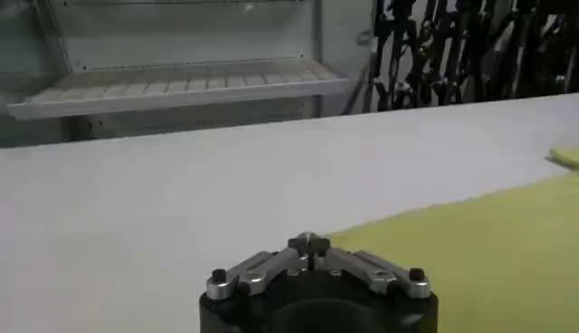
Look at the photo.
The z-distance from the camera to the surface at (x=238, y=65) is 106.3 cm.
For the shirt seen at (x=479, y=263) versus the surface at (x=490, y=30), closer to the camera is the shirt seen at (x=479, y=263).
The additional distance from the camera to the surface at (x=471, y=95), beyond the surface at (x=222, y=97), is 46.7 cm.
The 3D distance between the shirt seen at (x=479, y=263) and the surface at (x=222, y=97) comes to 75.1 cm.
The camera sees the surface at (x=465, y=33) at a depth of 109.1 cm.
